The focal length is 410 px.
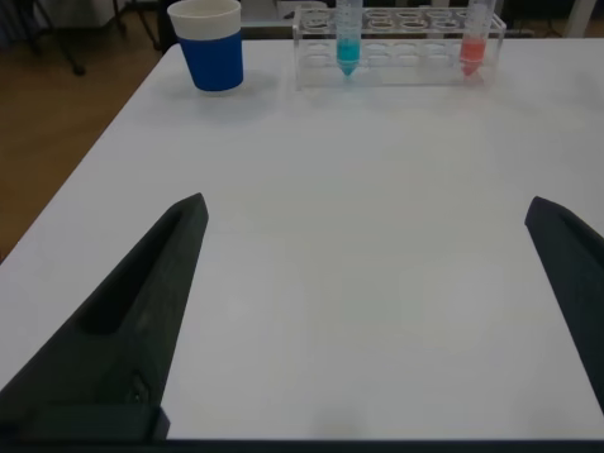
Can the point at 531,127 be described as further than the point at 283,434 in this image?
Yes

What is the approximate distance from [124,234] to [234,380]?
0.514 ft

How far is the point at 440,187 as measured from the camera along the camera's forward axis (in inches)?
13.72

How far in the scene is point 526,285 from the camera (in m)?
0.269

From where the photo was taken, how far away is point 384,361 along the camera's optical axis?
0.238 metres

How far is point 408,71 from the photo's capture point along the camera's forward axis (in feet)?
1.656

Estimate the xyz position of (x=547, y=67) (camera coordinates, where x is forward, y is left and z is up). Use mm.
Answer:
(514, -327, 211)

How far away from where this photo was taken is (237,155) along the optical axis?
0.398m

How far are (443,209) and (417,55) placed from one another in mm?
300

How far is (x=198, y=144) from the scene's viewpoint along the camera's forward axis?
0.415 meters

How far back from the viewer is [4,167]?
1.735 meters

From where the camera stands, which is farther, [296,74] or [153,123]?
[296,74]

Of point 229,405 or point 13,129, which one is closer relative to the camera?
point 229,405

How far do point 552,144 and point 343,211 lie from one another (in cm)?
23.4

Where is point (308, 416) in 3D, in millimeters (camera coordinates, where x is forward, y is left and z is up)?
(219, -4, -102)

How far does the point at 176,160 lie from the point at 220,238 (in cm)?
12.0

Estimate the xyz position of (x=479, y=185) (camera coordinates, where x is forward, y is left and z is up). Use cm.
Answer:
(34.7, -15.6, 3.6)

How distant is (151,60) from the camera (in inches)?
97.42

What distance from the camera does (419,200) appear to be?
0.337 meters

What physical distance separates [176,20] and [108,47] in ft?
8.639

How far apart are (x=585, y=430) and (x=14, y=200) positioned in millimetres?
1828

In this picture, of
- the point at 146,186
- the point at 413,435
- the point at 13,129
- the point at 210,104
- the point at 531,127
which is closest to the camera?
the point at 413,435

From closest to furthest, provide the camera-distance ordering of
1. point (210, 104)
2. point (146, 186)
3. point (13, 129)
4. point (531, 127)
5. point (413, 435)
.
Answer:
point (413, 435)
point (146, 186)
point (531, 127)
point (210, 104)
point (13, 129)
